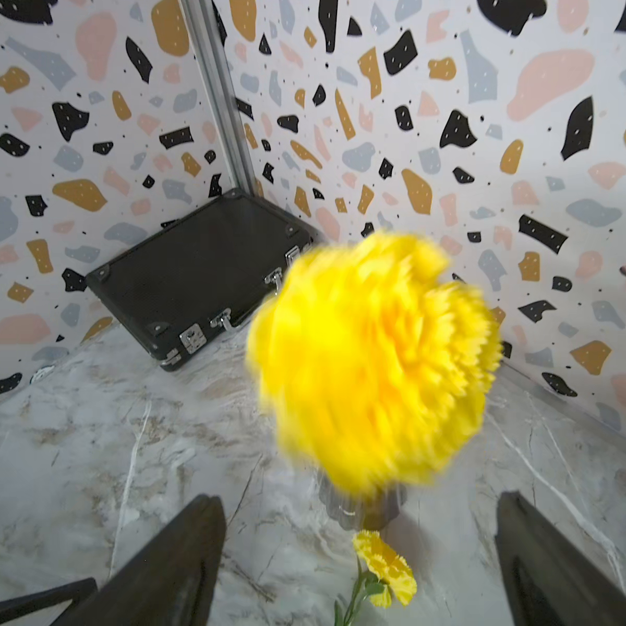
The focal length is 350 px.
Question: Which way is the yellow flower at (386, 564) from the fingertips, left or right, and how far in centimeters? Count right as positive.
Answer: 2.3

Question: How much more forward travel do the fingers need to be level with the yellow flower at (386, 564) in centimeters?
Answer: 13.3

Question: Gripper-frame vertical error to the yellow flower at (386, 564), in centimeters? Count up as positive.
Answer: -25.6

